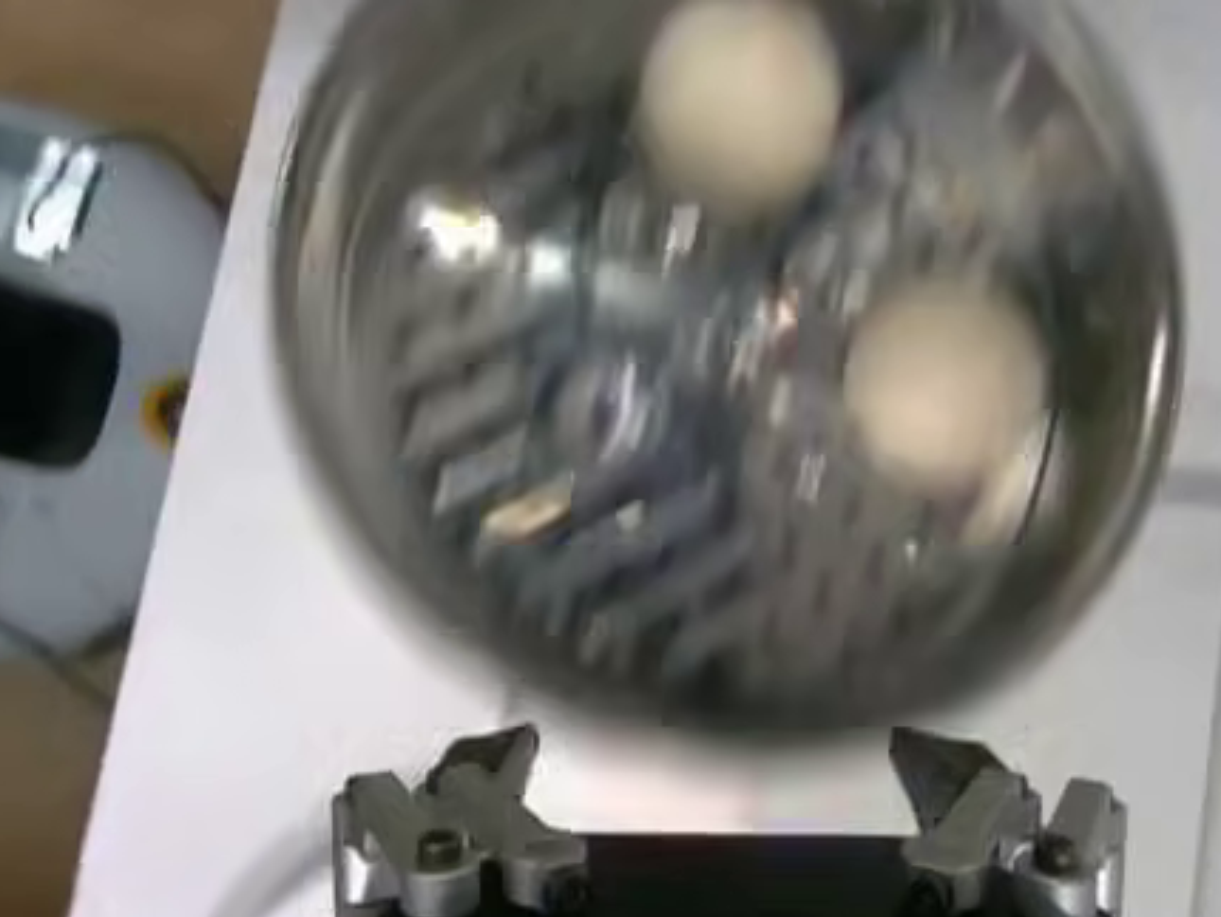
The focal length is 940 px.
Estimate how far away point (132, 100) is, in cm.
121.1
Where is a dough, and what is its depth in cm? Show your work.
Position in the image: (739, 95)
Opposite edges: (640, 109), (839, 109)
Apparent size = 839 - 640 = 199 px
True size ≈ 7.4 cm
Depth = focal length * true size / apparent size = 940 * 7.4 / 199 = 35.0 cm
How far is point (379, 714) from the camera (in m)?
0.473
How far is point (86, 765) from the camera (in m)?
1.168
